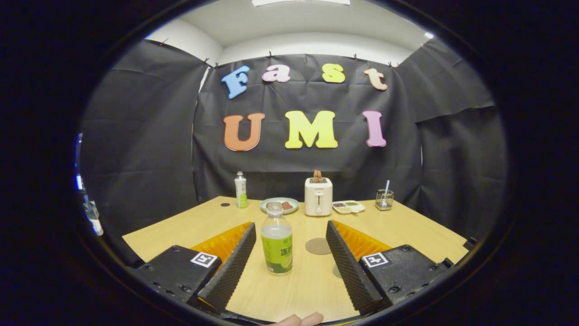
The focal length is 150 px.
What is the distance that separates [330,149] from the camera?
90.6cm

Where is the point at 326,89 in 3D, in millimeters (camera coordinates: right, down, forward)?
(246, -651, 922)

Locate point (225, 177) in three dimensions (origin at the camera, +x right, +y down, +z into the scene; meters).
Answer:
(-0.466, 0.089, 0.927)

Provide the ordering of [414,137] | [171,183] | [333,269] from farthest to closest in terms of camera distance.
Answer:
[414,137] → [171,183] → [333,269]

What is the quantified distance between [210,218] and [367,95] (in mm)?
1332

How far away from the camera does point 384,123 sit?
0.873 meters

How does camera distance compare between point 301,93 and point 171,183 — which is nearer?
point 171,183

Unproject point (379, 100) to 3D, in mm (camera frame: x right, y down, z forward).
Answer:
(667, -582, 879)

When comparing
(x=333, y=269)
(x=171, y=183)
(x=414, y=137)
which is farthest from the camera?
(x=414, y=137)

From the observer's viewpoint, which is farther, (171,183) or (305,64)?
(305,64)

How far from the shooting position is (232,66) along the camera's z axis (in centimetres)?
95.2

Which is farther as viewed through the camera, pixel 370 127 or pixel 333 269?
pixel 370 127

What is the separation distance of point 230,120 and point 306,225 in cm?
93.1

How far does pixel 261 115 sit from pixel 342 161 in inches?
25.71

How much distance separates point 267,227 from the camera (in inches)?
8.80

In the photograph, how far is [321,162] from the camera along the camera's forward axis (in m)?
0.906

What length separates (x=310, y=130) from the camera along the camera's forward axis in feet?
3.028

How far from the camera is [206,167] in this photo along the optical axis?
925 millimetres

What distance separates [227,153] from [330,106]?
2.672 feet

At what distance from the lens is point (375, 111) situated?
34.71 inches

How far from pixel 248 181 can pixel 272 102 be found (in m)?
0.653

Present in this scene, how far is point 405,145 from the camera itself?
851mm

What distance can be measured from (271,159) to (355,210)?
1.996ft
